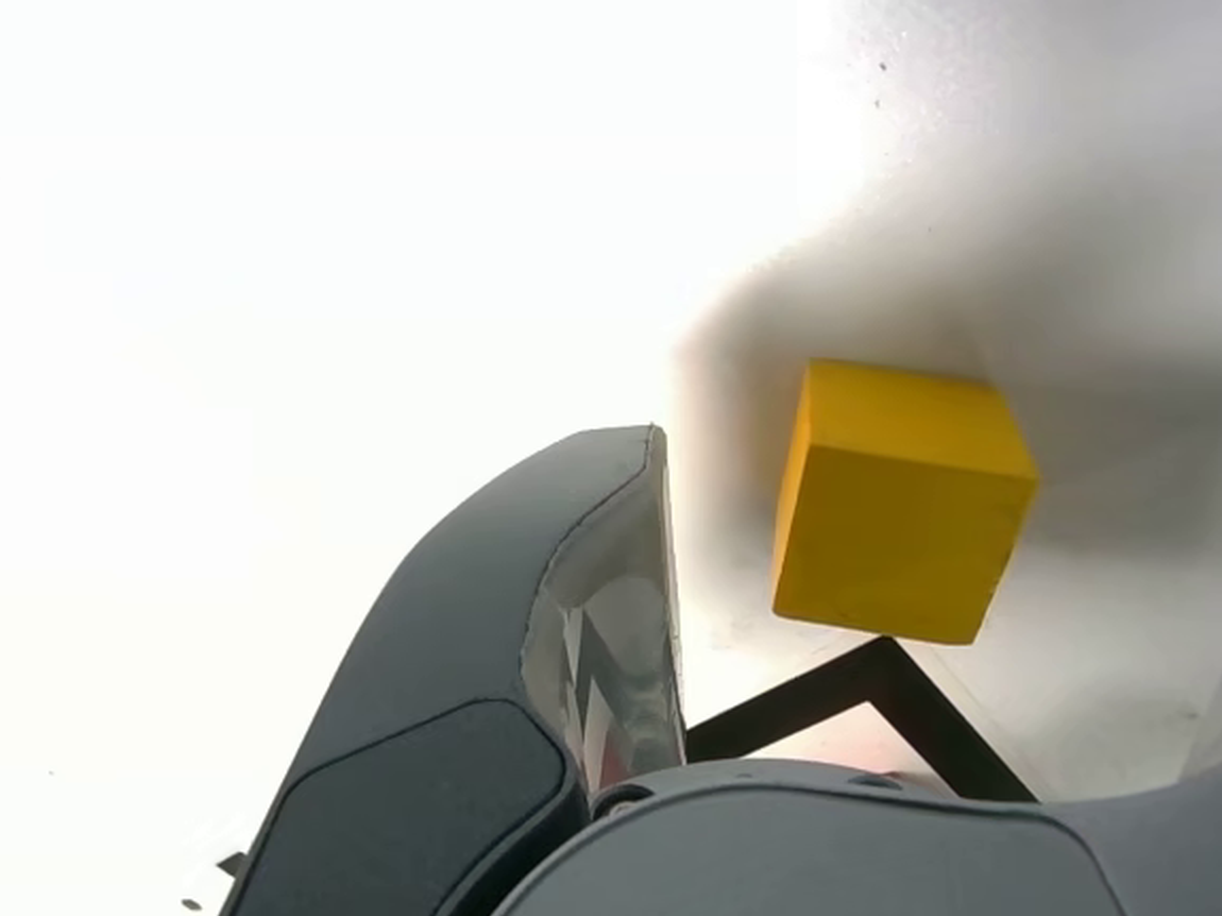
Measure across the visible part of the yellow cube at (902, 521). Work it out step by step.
Real size ≈ 5.3 cm
Edges: (883, 631), (928, 376)
Size in pixels = sqrt((928 - 883)^2 + (631 - 376)^2) = 259 px
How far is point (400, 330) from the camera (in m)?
0.188
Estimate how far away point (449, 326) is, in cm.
18.6
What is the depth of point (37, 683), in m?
0.287
